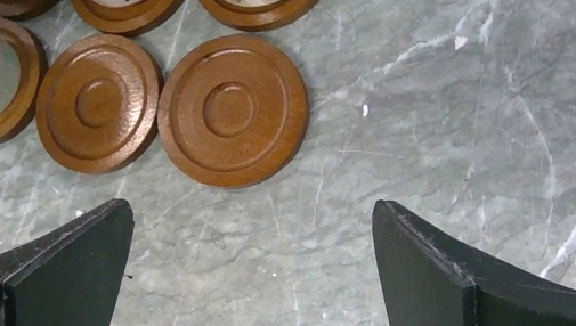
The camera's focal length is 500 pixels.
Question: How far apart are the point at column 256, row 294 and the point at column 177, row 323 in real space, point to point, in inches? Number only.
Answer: 2.4

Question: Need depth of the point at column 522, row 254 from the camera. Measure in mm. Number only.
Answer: 297

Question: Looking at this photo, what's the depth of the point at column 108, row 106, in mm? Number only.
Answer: 371

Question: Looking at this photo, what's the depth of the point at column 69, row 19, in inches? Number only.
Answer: 15.8

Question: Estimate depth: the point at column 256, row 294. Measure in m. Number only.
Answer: 0.332

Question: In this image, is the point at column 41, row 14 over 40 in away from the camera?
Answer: No.

